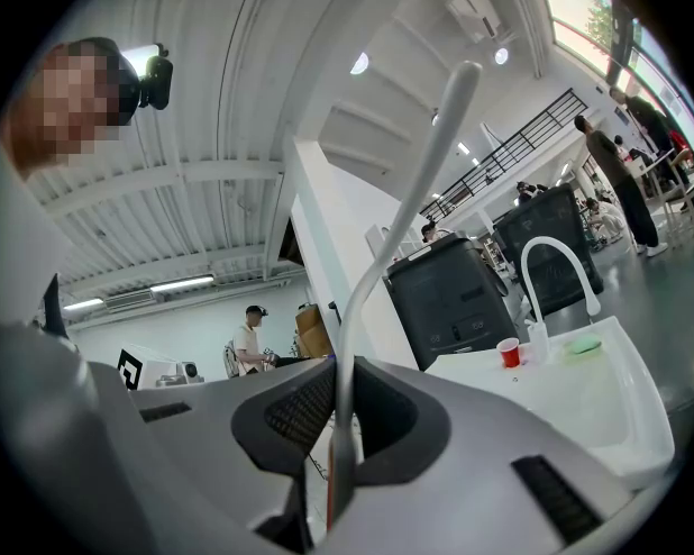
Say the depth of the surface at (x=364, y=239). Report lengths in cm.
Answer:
Approx. 103 cm
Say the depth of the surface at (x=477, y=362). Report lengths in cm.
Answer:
Approx. 49 cm
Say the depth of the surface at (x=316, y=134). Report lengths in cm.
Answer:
Approx. 121 cm
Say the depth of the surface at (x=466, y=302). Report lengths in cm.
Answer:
Approx. 74 cm
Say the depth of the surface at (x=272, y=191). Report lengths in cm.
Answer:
Approx. 193 cm
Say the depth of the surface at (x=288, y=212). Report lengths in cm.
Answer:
Approx. 211 cm
